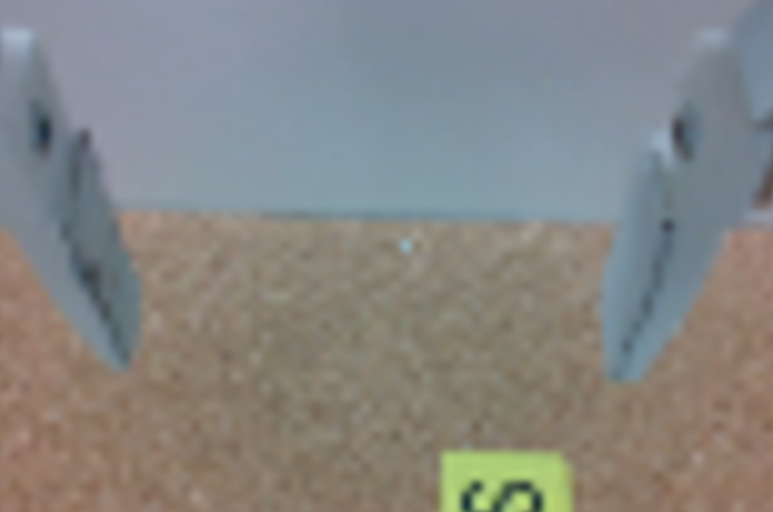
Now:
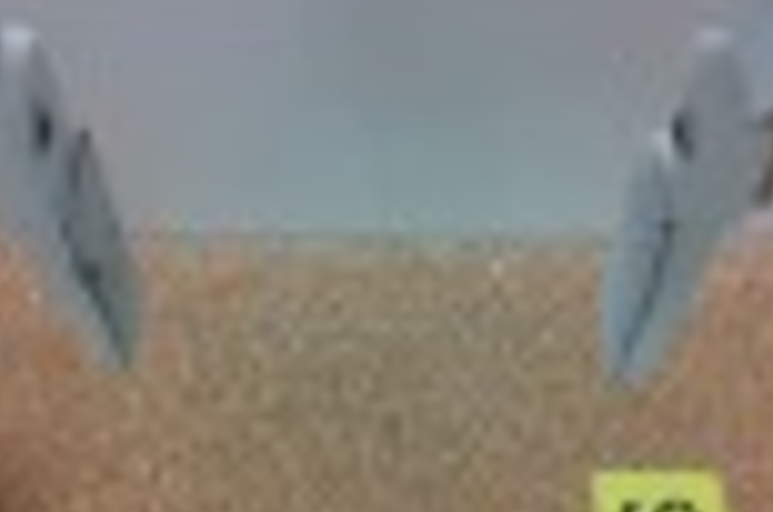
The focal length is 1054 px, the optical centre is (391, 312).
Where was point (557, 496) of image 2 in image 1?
[436, 480]
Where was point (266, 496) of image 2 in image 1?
[142, 473]
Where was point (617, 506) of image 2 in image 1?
[464, 486]
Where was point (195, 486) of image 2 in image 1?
[72, 461]
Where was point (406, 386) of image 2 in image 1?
[298, 367]
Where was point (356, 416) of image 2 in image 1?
[244, 395]
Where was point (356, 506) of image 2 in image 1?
[232, 485]
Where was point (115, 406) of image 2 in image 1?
[1, 379]
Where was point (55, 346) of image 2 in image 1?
out of view
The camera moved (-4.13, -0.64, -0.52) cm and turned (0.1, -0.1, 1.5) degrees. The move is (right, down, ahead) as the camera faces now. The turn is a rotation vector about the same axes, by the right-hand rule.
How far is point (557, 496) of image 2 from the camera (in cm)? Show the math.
In image 1: (436, 480)
Lens distortion: small
Without the rotation = (436, 480) rotated by (-0.1, 0.1, -1.5) degrees = (442, 481)
Disparity in x = 442 - 557 = -115 px
Pixels from centre = 442 - 391 = 51 px
Depth = (focal length * move right - pixels from centre * move ahead) / disparity = (1054 * (-4.13) - 51 * (-0.52)) / (-115) = (-4353.02 - (-26.52)) / (-115) = -4326.5 / (-115) = 37.6 cm
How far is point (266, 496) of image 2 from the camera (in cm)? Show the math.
In image 1: (142, 473)
Lens distortion: small
Without the rotation = (142, 473) rotated by (-0.1, 0.1, -1.5) degrees = (148, 481)
Disparity in x = 148 - 266 = -118 px
Pixels from centre = 148 - 391 = -243 px
Depth = (focal length * move right - pixels from centre * move ahead) / disparity = (1054 * (-4.13) - (-243) * (-0.52)) / (-118) = (-4353.02 - 126.36) / (-118) = -4479.38 / (-118) = 38.0 cm
